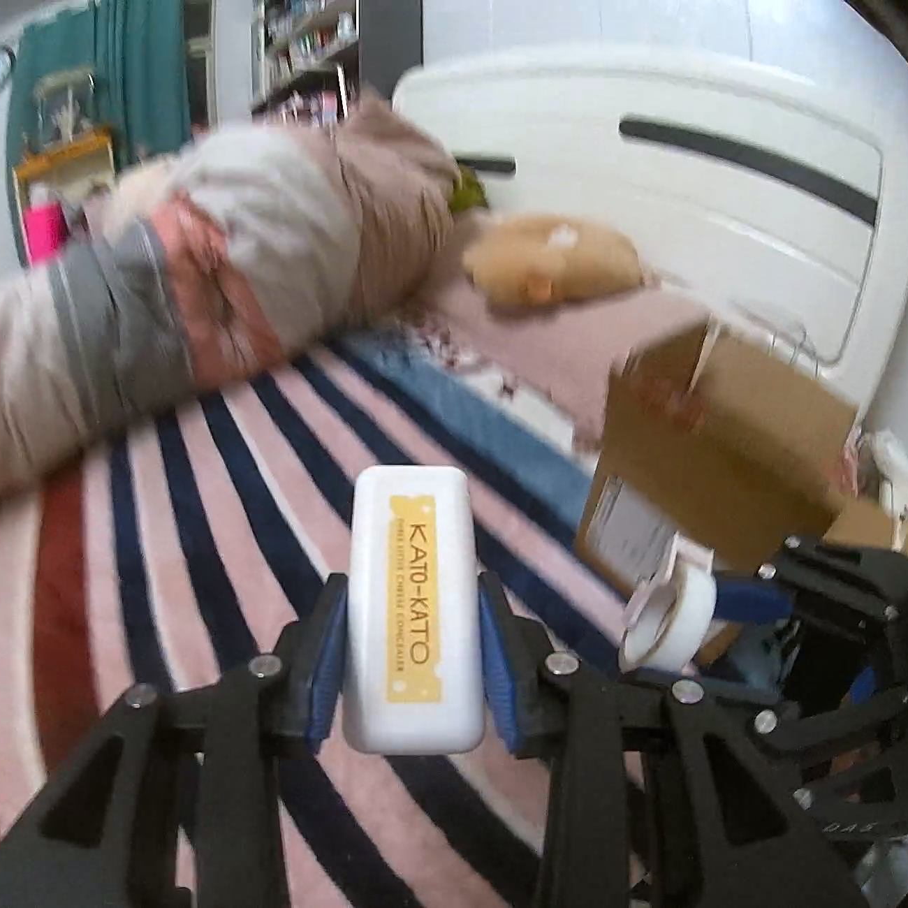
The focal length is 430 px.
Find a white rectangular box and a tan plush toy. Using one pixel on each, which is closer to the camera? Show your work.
White rectangular box: pixel (413, 608), depth ≈ 10.6 cm
Tan plush toy: pixel (547, 262), depth ≈ 49.3 cm
Compare the depths: 10.6 < 49.3
Closer to the camera: white rectangular box
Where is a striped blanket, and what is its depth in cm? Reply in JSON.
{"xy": [191, 559], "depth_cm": 32.3}
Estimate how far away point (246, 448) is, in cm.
44.1
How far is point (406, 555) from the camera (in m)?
0.11
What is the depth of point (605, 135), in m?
0.61
